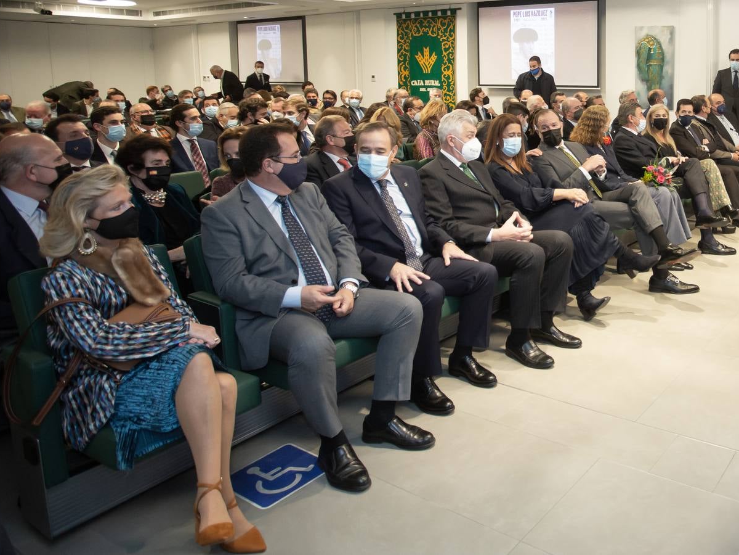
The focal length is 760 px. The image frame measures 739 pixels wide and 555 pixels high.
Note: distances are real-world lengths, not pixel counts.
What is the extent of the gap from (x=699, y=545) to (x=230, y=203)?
2062 millimetres

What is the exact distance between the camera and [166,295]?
2589mm

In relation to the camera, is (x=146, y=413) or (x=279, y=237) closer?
(x=146, y=413)

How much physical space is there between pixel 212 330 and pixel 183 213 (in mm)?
1291

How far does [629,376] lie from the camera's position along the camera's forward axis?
3699 mm

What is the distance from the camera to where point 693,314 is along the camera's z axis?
15.1ft

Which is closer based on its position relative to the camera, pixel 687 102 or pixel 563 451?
pixel 563 451

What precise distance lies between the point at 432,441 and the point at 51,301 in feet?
4.98

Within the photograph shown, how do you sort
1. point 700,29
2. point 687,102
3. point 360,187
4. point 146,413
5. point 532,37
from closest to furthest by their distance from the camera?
point 146,413 → point 360,187 → point 687,102 → point 700,29 → point 532,37

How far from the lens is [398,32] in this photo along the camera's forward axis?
1494 centimetres

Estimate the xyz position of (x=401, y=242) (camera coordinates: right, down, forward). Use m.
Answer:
(0.16, -0.17, 3.64)

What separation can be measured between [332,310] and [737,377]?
2.07 m

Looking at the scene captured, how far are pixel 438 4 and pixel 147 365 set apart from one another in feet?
42.1

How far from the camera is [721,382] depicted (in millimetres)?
3596

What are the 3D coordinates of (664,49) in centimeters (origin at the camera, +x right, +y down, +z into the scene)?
(442, -342, 1123)

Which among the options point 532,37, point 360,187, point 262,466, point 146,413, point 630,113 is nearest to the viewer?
point 146,413

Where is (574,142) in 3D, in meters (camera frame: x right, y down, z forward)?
(1.48, -0.98, 5.44)

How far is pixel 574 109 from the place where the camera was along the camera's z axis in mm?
8401

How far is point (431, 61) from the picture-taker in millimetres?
14507

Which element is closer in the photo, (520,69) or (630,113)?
(630,113)

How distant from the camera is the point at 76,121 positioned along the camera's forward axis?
4416mm

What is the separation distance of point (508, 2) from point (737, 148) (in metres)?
6.41

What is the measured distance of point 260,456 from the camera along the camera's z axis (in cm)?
301
